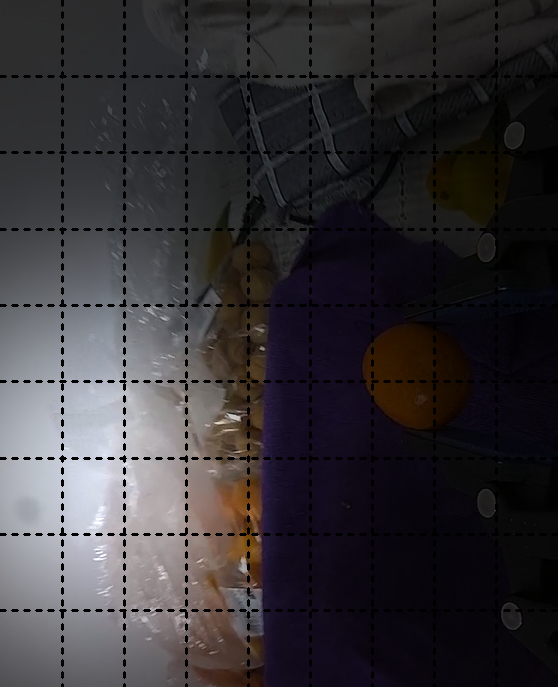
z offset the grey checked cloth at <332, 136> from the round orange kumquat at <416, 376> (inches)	3.5
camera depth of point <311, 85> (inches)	7.7
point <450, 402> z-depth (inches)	3.9
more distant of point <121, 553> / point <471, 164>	point <121, 553>
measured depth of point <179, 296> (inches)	7.7
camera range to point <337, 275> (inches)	7.1
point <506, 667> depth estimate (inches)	4.5
